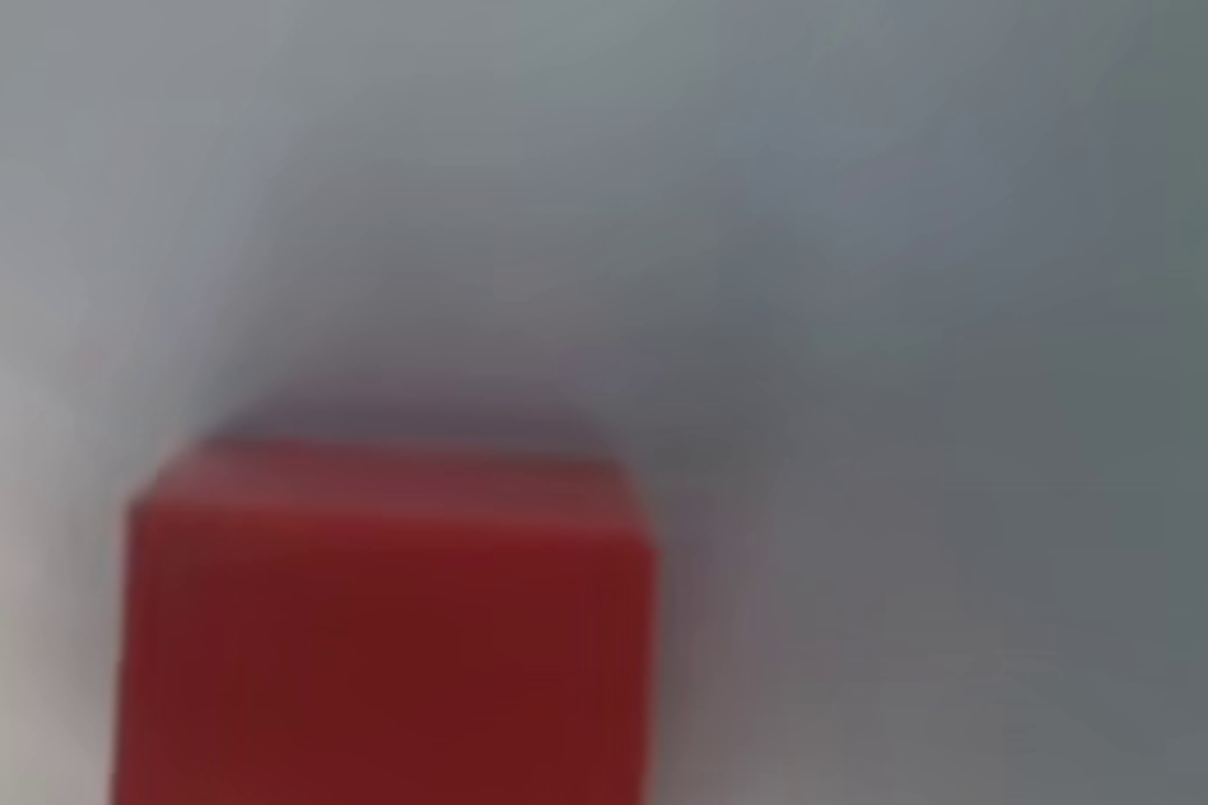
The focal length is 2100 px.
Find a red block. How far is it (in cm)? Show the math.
Location: (379, 768)
Edge pixels: (119, 733), (646, 764)
Apparent size = √((646 - 119)² + (764 - 733)²) = 528 px
Physical size ≈ 3.8 cm
Distance from the camera = focal length · physical size / apparent size = 2100 · 3.8 / 528 = 15.1 cm
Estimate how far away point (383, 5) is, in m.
0.190
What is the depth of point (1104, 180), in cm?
19.1
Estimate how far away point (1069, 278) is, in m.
0.191
